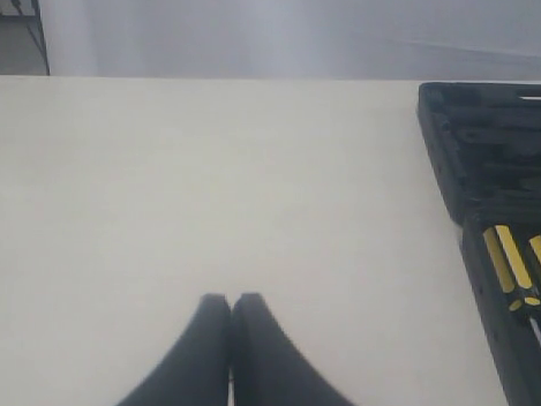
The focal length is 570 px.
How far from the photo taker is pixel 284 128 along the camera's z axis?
0.573 meters

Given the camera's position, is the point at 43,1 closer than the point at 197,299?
No

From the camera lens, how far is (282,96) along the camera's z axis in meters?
0.638

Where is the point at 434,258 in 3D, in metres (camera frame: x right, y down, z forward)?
(0.114, 0.039, 0.407)

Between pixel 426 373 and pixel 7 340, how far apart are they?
247 millimetres

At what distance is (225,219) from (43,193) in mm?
162

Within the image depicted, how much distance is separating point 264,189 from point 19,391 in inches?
9.63

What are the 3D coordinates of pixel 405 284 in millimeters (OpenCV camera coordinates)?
(89, 54, 385)

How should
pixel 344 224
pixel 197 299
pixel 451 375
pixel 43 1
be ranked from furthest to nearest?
pixel 43 1
pixel 344 224
pixel 197 299
pixel 451 375

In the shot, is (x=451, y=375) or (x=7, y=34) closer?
(x=451, y=375)

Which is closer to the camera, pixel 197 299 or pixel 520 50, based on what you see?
pixel 197 299

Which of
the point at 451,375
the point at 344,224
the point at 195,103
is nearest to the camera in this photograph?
the point at 451,375

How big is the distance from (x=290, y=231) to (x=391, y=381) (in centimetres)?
14.6

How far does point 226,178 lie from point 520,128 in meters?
0.264

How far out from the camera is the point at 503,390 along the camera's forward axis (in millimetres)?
315

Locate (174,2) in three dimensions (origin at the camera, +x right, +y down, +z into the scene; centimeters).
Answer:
(-13.7, -28.6, 80.2)

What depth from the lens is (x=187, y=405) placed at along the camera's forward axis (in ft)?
0.245

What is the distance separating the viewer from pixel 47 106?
0.611m

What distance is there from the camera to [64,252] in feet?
1.344

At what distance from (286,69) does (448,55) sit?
239 millimetres

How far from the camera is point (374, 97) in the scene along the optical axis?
634mm

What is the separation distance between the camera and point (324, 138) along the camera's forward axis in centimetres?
55.4

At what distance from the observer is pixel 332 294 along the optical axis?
376mm
